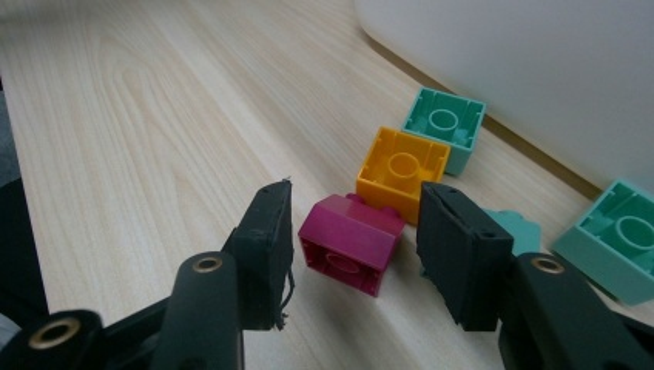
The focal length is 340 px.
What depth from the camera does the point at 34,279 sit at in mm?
220

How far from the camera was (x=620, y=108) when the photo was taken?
11.8 centimetres

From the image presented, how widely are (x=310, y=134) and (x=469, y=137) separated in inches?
3.12

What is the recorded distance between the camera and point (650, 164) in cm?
12.0

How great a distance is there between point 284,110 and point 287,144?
0.026m

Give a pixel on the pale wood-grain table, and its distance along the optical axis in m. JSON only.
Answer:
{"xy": [156, 116], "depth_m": 0.195}

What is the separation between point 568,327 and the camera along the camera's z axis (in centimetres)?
5.1

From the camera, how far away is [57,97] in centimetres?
20.8

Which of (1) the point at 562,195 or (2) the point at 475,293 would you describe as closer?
(2) the point at 475,293

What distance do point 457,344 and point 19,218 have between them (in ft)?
1.005

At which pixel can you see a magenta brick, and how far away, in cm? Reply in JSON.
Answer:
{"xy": [350, 241], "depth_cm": 11.2}

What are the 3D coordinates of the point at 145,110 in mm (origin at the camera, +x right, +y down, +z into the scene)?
(-107, -44, 198)

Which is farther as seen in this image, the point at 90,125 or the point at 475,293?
the point at 90,125

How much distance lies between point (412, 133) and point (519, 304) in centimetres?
9.5

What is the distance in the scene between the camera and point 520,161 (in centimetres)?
16.4

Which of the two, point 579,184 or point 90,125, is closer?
point 579,184

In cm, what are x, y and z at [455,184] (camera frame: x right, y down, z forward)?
(6.1, 0.0, 15.8)

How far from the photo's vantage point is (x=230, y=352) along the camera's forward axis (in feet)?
0.157

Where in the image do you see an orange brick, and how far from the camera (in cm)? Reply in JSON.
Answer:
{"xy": [401, 164], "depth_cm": 14.3}

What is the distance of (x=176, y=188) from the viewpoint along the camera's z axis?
16.5cm
